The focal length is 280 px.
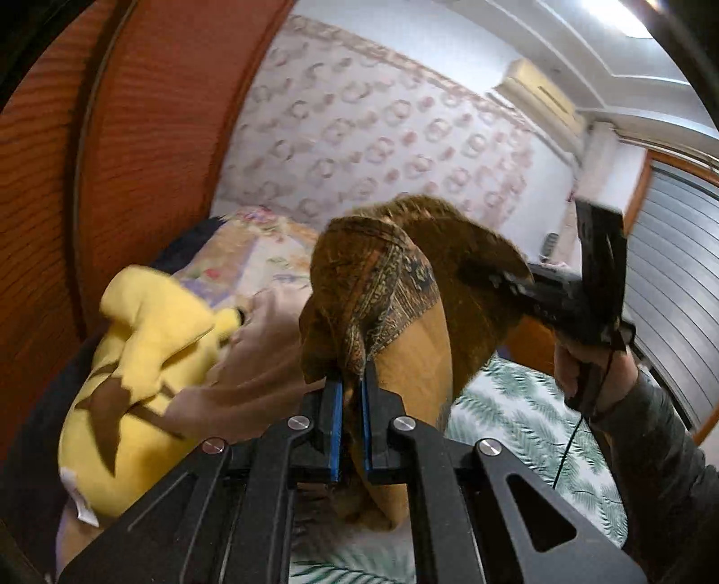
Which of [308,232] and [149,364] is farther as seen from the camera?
[308,232]

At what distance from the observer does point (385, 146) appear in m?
1.713

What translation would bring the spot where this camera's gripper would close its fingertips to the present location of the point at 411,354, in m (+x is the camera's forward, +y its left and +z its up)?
(0.007, -0.030, 0.009)

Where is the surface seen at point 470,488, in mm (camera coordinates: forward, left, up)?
(63, -34, -54)

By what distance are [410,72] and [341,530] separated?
7.248 feet

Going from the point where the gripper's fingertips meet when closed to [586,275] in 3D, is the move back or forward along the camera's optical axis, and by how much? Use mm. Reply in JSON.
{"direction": "forward", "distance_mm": 40}

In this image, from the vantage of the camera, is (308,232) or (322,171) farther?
(322,171)

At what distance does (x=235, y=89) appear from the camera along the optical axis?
0.711 m

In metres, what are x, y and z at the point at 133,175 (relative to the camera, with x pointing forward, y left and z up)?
(0.464, 0.535, 0.310)

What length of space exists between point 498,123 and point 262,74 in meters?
1.757

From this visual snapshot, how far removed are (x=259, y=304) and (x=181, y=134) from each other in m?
0.706

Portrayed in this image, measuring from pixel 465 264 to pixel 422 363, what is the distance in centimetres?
11.7

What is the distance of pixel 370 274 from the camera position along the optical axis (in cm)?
11.5

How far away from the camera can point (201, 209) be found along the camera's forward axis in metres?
0.955

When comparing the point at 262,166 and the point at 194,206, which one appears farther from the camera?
the point at 262,166

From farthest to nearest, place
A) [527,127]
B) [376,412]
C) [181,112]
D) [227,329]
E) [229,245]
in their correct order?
[527,127] → [229,245] → [181,112] → [227,329] → [376,412]

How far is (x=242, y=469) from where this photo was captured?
2.49 inches

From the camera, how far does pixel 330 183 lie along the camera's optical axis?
72.32 inches

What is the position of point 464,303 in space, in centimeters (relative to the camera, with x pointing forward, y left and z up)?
(22.2, -9.5, -0.1)

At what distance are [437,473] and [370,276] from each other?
0.262ft

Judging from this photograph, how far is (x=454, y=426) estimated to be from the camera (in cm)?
28.1

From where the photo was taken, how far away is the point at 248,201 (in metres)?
1.869

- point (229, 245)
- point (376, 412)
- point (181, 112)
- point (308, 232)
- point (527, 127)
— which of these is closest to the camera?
point (376, 412)

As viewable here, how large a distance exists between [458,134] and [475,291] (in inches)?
78.39

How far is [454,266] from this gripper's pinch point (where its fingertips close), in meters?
0.139

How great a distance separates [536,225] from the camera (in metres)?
1.996

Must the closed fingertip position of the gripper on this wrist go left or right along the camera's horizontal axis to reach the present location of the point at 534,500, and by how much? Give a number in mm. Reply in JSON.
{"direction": "right", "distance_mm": 47}
